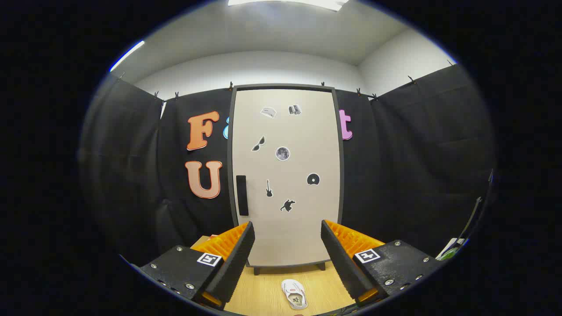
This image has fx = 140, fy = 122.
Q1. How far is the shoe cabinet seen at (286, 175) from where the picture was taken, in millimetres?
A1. 421 mm

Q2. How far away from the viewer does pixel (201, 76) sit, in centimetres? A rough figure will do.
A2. 97 cm

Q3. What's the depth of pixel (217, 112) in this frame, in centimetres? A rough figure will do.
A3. 92 cm

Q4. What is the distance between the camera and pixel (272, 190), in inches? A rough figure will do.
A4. 16 in

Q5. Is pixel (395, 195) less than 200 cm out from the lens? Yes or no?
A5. Yes

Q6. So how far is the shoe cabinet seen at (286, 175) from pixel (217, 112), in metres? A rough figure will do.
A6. 0.85 m

